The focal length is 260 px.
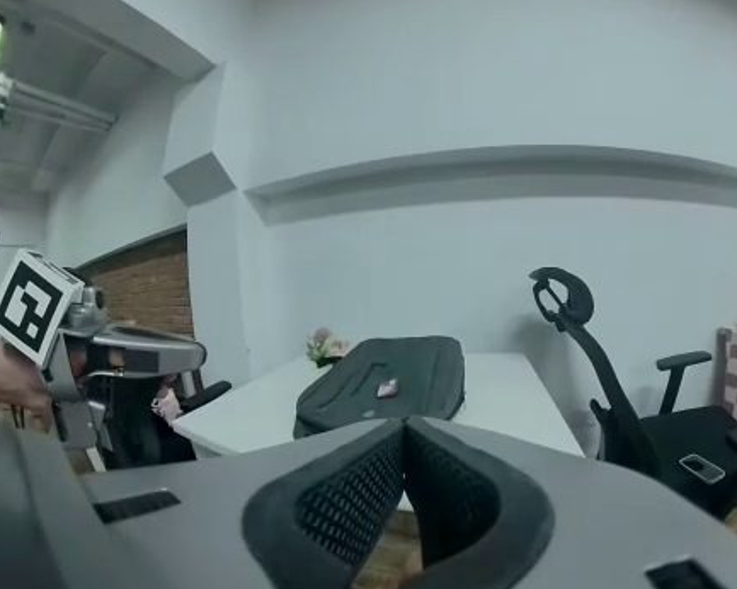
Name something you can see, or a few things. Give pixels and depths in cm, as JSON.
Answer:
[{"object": "bag", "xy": [382, 382], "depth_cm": 58.9}]

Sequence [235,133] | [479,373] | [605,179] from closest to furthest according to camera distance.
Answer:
[479,373], [605,179], [235,133]

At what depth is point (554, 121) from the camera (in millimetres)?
673

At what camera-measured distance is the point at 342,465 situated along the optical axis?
66 millimetres

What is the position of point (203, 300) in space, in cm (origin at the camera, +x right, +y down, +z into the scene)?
(-83.2, 3.0, 121.8)

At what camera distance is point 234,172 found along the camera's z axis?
1.06 meters

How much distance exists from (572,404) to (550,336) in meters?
0.34

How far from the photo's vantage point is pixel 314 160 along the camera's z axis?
986 millimetres

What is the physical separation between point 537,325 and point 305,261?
106.2 centimetres

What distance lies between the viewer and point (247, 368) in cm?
114.3

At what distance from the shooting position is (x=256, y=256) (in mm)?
1203

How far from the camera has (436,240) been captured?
100.8 centimetres

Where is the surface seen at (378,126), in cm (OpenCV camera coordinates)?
(2.3, -64.2, 88.6)

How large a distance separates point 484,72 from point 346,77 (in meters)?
0.57

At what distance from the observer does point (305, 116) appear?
0.98 m

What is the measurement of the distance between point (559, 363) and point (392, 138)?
112.5cm

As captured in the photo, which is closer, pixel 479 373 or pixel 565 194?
pixel 479 373

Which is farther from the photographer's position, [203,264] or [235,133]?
[203,264]
